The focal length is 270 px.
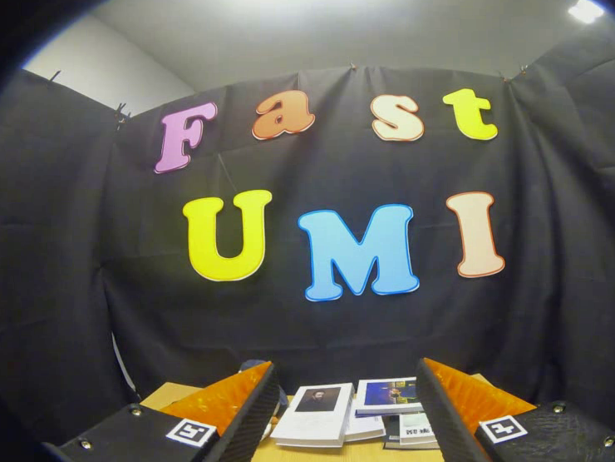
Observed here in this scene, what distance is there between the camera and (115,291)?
3.110ft

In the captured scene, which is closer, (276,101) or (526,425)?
(526,425)

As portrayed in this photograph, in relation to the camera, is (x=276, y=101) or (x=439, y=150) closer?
(x=439, y=150)

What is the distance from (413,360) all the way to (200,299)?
76.6cm

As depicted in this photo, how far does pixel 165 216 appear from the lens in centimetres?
95.1

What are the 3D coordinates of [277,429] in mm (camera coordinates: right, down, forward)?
(-95, 520, 474)

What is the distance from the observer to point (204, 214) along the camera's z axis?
3.029 ft

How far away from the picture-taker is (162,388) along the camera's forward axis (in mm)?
770

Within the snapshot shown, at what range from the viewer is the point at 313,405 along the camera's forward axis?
562 millimetres

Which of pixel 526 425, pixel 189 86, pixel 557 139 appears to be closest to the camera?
pixel 526 425

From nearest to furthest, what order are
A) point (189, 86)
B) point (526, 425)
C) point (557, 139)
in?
1. point (526, 425)
2. point (557, 139)
3. point (189, 86)

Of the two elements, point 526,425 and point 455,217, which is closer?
point 526,425

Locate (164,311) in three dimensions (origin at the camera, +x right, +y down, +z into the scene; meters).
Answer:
(-0.562, 0.330, 0.902)

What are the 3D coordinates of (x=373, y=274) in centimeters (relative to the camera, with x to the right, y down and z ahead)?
(20.2, 15.1, 81.0)

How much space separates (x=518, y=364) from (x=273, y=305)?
35.30 inches

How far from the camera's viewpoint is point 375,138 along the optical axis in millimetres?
874

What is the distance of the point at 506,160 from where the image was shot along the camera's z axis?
2.546 ft

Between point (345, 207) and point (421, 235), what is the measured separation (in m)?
0.261

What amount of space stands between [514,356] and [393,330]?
474 mm

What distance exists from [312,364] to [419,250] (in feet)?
1.799

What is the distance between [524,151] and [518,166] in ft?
0.271

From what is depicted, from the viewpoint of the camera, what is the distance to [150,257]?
3.072ft

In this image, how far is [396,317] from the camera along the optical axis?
0.776 meters
